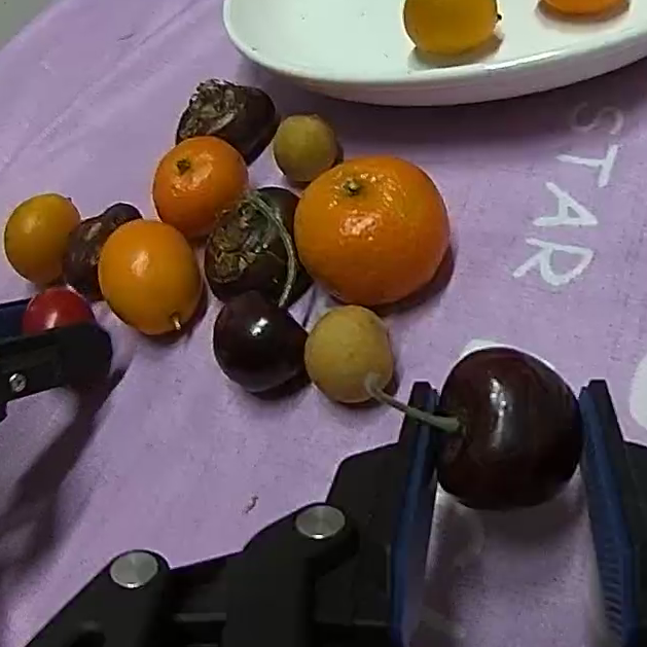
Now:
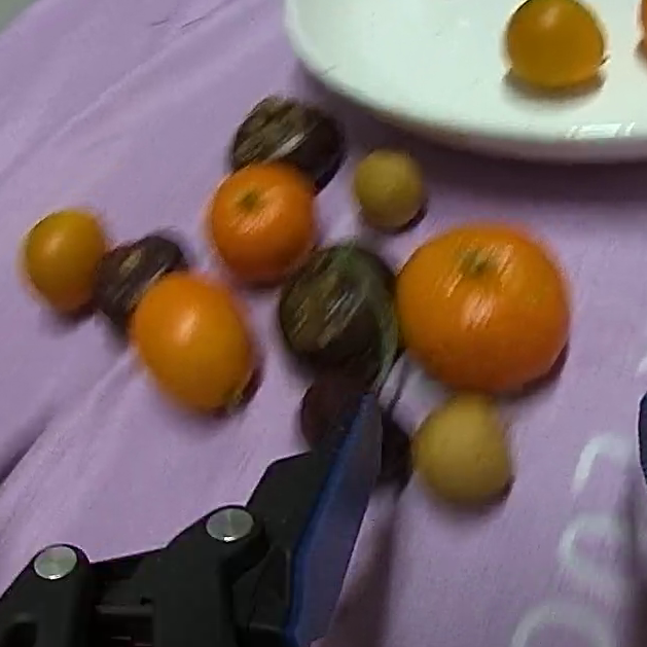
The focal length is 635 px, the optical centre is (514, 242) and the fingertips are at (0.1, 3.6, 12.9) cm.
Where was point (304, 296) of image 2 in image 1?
[225, 236]
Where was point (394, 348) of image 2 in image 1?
[295, 271]
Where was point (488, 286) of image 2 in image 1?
[362, 204]
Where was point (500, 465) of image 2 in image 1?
[378, 365]
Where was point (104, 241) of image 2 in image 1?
[71, 220]
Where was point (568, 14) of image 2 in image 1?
out of view
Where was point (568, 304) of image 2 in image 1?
[447, 221]
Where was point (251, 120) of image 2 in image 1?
[193, 104]
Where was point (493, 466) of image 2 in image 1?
[365, 364]
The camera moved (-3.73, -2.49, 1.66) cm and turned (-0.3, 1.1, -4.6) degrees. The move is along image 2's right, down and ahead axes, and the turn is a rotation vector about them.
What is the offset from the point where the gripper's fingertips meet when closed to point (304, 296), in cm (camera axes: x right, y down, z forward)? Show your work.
Same point in image 1: (225, 236)
Lens distortion: too large to triangulate
Estimated depth ≈ 16.5 cm
Right of the camera ≈ -5.7 cm
Down from the camera ≈ 1.5 cm
From the fingertips = (right, down, depth) − fingertips = (-5.7, 1.5, 16.5) − (0.1, 3.6, 12.9) = (-5.8, -2.1, 3.6) cm
Is that point where the fingertips would close? no
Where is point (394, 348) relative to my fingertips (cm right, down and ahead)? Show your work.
Same point in image 1: (295, 271)
Lens distortion: too large to triangulate
Estimated depth ≈ 16.4 cm
Right of the camera = (x − centre x) × depth / focal length = (394 − 514) × 16.4 / 635 = -3.1 cm
Down from the camera = (y − centre y) × depth / focal length = (348 − 242) × 16.4 / 635 = 2.7 cm
From the fingertips = (right, down, depth) − fingertips = (-3.1, 2.7, 16.4) − (0.1, 3.6, 12.9) = (-3.2, -0.9, 3.5) cm
Is that point where the fingertips would close? no
